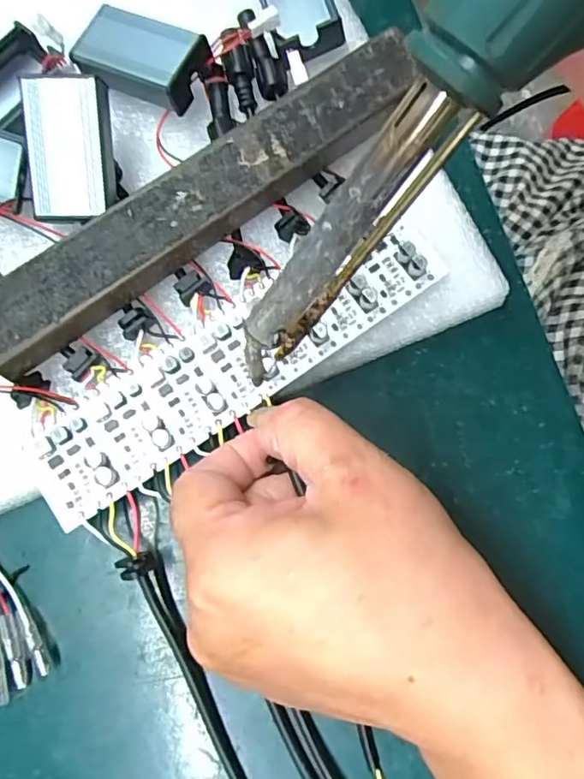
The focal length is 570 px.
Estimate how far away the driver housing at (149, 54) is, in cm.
22.9
